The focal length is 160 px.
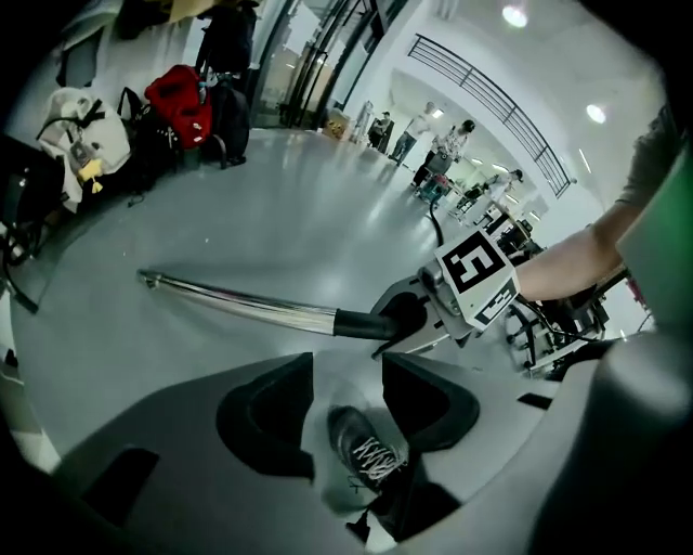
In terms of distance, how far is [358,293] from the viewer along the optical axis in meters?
0.559

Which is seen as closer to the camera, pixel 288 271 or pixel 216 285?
pixel 216 285

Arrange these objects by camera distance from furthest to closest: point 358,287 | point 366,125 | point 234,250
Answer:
point 366,125 > point 358,287 > point 234,250

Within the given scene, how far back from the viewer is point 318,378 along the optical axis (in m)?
0.340

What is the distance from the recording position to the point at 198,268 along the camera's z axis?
1.178ft

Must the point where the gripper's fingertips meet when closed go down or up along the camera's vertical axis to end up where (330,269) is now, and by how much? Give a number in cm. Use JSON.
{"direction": "up", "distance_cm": 7.2}

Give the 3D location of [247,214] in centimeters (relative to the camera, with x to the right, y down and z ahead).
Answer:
(-38.7, -23.6, 55.8)

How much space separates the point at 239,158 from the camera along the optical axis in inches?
29.67

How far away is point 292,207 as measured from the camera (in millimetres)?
704

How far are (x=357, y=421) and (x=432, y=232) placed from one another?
4.919 ft

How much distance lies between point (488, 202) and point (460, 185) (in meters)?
2.341

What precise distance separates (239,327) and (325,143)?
2679mm

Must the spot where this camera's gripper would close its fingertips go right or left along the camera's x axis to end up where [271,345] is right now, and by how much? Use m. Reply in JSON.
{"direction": "left", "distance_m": 0.184}

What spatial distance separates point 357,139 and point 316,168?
11.555ft

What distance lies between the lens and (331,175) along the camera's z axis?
1.203 meters

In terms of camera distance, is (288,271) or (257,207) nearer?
(288,271)

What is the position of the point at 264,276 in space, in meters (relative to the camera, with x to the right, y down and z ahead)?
(-0.236, 0.007, 0.440)

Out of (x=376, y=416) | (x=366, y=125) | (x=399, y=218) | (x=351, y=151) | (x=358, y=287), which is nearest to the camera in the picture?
(x=376, y=416)

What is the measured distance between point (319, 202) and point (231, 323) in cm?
72.9

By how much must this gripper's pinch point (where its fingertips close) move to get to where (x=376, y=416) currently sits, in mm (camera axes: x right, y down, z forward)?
(64, 296, 215)

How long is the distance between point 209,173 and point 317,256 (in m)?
0.740

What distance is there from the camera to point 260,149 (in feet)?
3.351

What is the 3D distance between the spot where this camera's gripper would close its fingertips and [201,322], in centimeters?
39.3

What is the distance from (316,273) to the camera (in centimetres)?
53.1

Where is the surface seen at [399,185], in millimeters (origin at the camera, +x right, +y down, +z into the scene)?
(719, -1231, 2052)

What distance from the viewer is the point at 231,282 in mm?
385

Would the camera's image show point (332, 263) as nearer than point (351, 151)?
Yes
